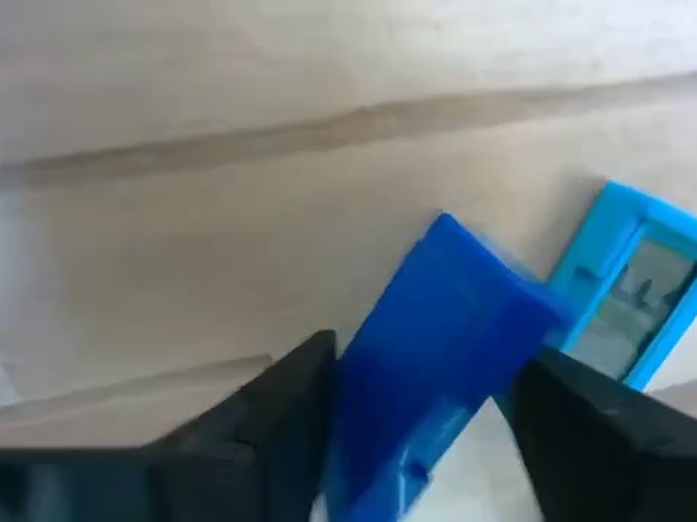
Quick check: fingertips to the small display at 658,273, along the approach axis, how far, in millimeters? About 5 mm
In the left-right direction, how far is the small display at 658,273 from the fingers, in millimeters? Right by 55 mm
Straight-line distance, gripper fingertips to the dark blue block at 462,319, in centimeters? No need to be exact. About 3 cm
